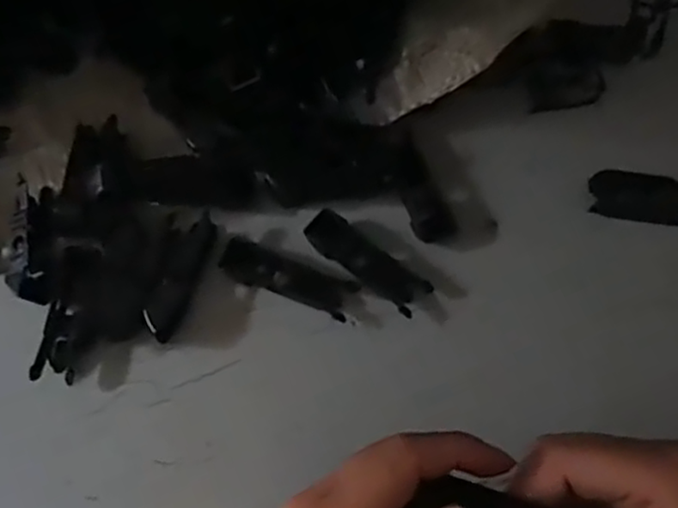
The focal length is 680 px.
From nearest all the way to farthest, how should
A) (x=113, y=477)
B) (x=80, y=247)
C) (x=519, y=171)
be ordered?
(x=113, y=477) < (x=80, y=247) < (x=519, y=171)

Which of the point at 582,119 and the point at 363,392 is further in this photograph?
the point at 582,119

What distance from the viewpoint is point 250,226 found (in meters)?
0.353

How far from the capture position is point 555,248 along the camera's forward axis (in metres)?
0.355

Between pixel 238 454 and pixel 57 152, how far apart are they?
18.8cm

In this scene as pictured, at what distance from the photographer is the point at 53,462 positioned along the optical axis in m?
0.304

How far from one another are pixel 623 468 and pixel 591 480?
0.037ft

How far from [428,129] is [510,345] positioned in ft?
0.397

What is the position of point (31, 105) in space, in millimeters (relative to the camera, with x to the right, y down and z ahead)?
(-170, -81, 367)

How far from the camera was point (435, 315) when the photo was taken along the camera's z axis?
338mm

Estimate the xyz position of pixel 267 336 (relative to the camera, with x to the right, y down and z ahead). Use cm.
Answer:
(-3.5, 4.1, 32.9)

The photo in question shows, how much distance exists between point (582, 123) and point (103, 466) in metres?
0.306

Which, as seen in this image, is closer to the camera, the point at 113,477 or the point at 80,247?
the point at 113,477

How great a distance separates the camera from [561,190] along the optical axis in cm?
36.9

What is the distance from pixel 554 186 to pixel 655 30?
4.80 inches

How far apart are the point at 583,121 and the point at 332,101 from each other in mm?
140

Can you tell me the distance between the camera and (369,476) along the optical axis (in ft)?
0.751

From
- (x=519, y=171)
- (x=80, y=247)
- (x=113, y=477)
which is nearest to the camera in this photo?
(x=113, y=477)

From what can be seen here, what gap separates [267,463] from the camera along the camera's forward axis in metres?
0.305

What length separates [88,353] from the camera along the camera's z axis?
321 millimetres

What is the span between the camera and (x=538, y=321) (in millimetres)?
341

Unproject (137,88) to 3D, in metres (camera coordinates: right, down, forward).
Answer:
(-0.111, -0.091, 0.371)
